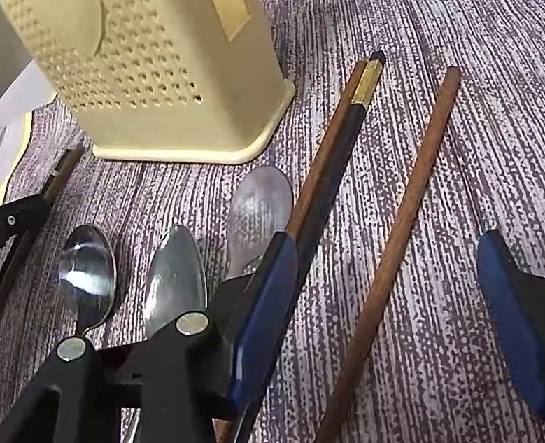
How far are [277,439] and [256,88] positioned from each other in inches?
5.88

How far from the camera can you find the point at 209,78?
0.553 ft

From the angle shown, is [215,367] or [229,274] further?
[229,274]

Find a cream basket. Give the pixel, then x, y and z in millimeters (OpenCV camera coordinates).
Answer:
(105, 28), at (-72, -72, 154)

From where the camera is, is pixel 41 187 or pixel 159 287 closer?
pixel 159 287

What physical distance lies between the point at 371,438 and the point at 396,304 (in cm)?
4.8

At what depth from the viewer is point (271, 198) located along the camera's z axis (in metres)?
0.175

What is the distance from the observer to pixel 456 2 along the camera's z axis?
8.28 inches

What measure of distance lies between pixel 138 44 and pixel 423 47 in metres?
0.145

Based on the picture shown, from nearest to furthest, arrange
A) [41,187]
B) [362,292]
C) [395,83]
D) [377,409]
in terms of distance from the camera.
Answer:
[377,409] < [362,292] < [395,83] < [41,187]

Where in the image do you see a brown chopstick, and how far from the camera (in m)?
[386, 280], 0.148 m

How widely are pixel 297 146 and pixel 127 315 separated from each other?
0.114m

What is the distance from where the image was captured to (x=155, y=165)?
0.782ft

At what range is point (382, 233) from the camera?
15.9cm

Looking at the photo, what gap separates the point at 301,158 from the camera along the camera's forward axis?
196mm

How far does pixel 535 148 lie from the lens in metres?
0.147

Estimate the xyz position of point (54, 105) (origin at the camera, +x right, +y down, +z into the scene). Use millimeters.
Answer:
(-206, -91, 350)

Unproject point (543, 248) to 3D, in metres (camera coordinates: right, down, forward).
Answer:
(0.090, 0.013, 0.126)

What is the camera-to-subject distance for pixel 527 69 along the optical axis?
16.8 cm
